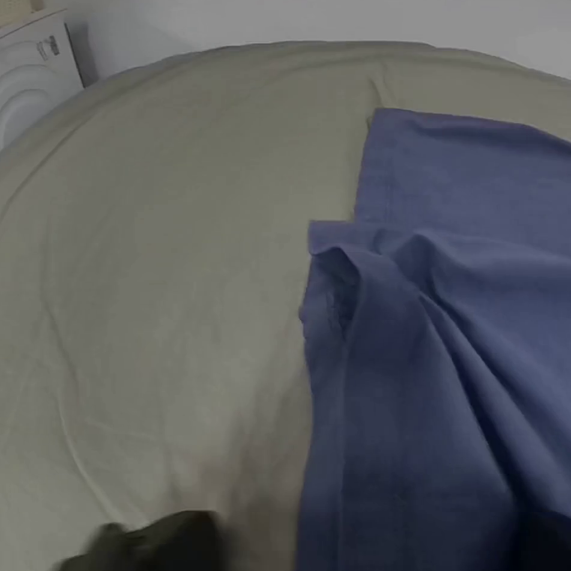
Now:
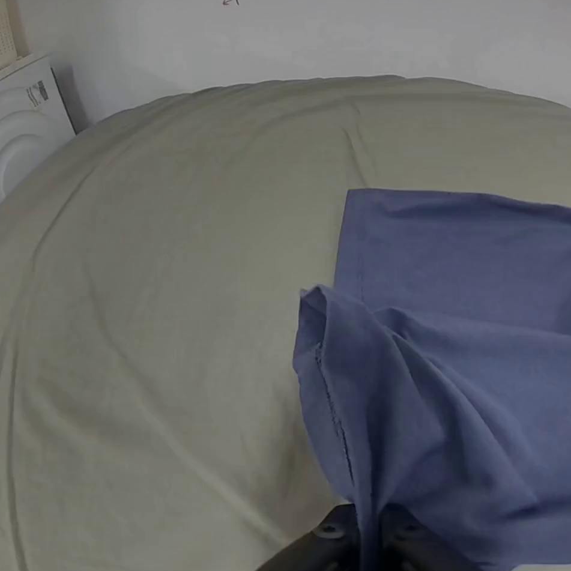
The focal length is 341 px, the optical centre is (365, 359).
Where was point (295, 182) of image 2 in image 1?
[301, 123]
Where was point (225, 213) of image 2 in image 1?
[211, 153]
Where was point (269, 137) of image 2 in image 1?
[280, 84]
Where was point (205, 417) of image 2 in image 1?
[128, 410]
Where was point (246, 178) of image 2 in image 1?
[244, 119]
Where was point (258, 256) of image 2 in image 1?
[238, 198]
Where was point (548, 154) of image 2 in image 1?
out of view
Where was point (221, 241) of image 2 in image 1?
[198, 182]
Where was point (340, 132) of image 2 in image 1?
[362, 82]
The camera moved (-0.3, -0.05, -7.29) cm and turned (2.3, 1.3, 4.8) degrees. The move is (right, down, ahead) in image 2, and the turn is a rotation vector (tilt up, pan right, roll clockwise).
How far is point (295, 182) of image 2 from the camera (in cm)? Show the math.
Same point in image 1: (301, 123)
Lens distortion: too large to triangulate
Depth by eye ≈ 32.3 cm
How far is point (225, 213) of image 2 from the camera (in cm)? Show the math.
Same point in image 1: (211, 153)
Lens distortion: too large to triangulate
Depth by eye ≈ 29.7 cm
